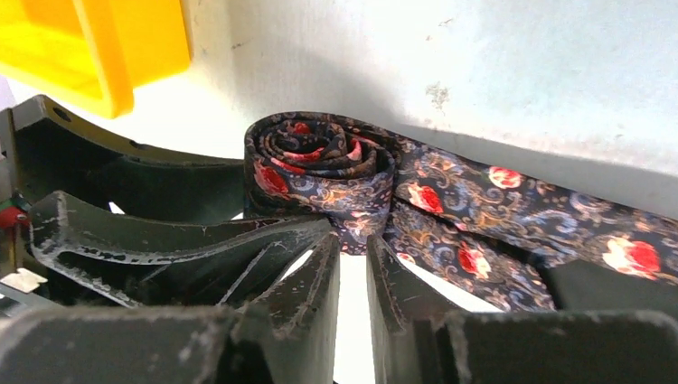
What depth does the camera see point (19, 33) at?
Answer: 33.8 cm.
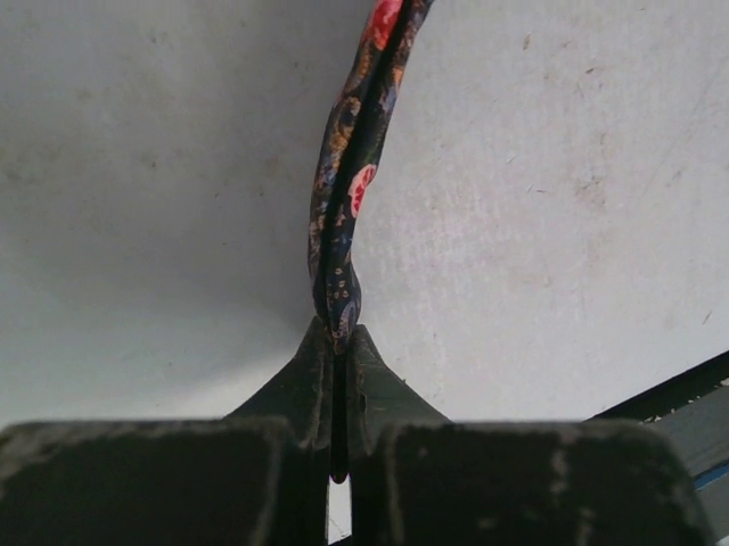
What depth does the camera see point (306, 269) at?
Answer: 14.6 cm.
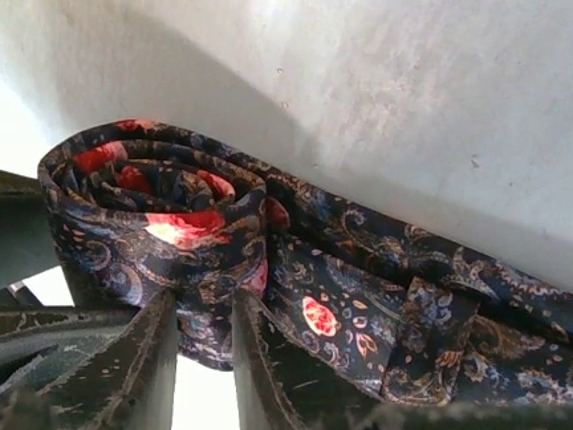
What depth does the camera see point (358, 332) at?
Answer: 14.4 cm.
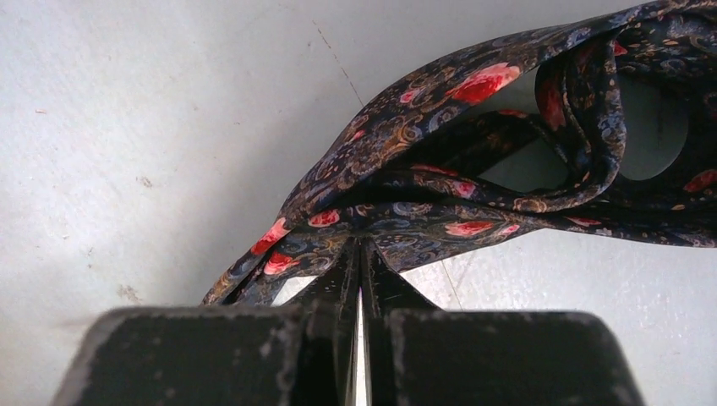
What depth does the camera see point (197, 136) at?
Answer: 16.8 cm.
